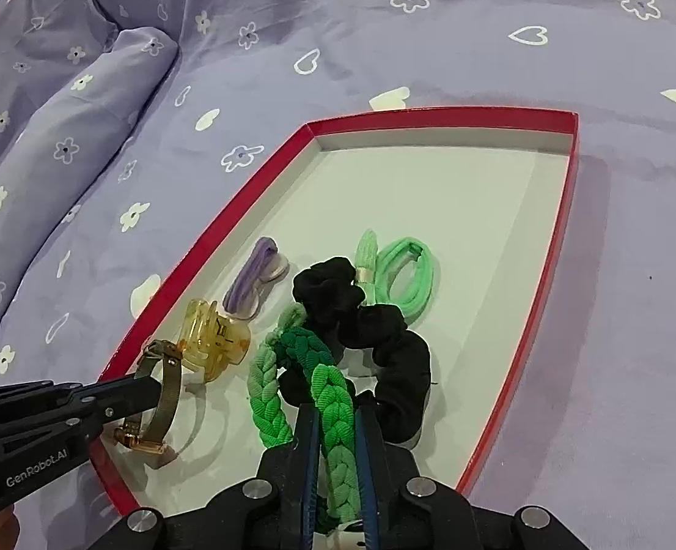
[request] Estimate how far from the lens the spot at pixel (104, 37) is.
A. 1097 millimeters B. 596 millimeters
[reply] B
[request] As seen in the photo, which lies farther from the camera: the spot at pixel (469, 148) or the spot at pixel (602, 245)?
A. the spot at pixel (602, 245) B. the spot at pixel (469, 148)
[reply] B
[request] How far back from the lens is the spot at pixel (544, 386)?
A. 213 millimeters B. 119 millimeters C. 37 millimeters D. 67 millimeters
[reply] B
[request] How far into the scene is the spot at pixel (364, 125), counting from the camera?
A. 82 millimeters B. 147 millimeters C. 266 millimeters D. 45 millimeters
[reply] C
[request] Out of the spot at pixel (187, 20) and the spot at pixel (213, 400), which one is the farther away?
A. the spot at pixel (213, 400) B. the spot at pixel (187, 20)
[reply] B
